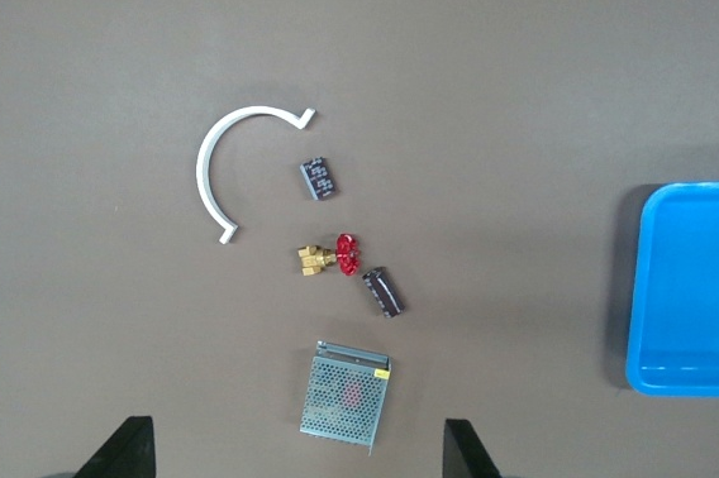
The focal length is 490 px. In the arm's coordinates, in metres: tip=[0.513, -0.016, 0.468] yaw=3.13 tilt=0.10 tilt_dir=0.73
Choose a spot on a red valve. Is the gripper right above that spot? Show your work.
Red valve: pixel (346, 243)
Where the gripper would land: (348, 256)
Offset right in the image ≈ -0.002 m
Offset up in the image ≈ 0.015 m
Image right, in the arm's axes = (cos(yaw), sin(yaw)) = (cos(3.13), sin(3.13)) = (-1.000, 0.012)
Image up, in the arm's axes = (-sin(yaw), cos(yaw)) = (-0.012, -1.000)
Move = offset right × image right + offset up × image up = -0.002 × (-1.000, 0.012) + 0.015 × (-0.012, -1.000) = (0.002, -0.015) m
Target = tip + move = (0.513, -0.016) + (0.002, -0.015) = (0.515, -0.031) m
Length of the move = √(0.002² + (-0.015)²) = 0.015 m
Lined up (within 0.02 m)? 0.015 < 0.02, so yes
